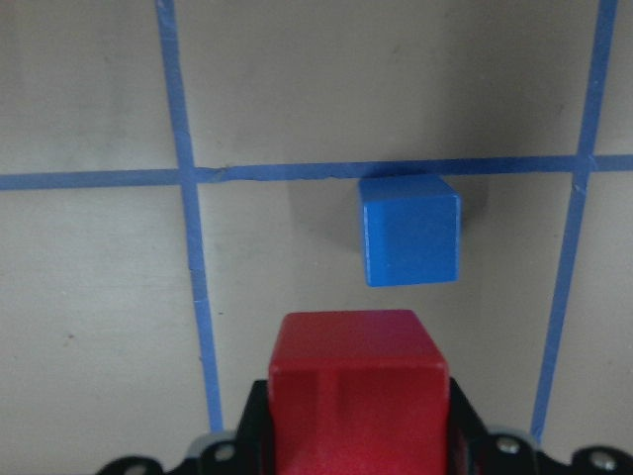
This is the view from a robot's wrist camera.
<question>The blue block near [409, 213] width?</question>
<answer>50 millimetres</answer>
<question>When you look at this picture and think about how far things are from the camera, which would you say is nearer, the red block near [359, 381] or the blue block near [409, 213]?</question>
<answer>the red block</answer>
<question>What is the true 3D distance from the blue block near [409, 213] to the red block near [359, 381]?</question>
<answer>121 millimetres</answer>
